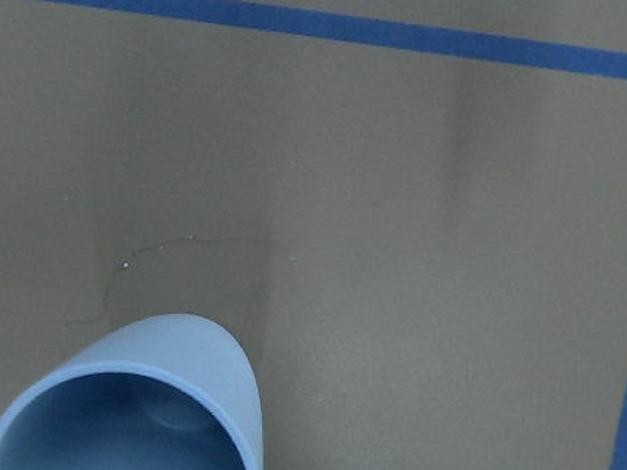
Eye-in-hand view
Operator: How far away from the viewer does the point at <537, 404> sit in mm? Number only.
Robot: 289
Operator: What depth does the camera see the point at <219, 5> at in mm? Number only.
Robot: 262
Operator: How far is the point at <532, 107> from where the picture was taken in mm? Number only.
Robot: 270
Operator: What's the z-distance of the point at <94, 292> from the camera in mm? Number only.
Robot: 278
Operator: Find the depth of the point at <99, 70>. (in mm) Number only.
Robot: 265
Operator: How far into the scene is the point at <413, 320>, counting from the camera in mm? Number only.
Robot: 283
